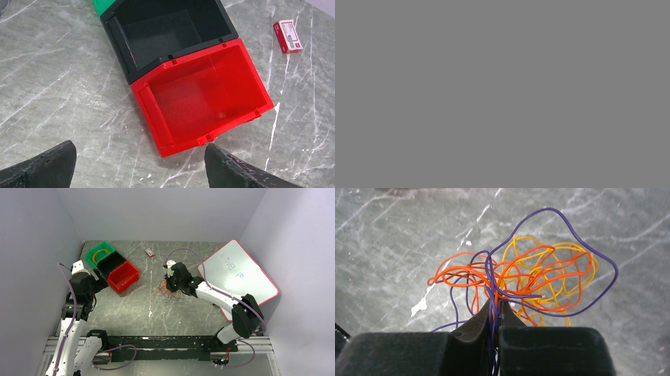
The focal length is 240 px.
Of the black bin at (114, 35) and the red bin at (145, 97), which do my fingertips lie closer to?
The red bin
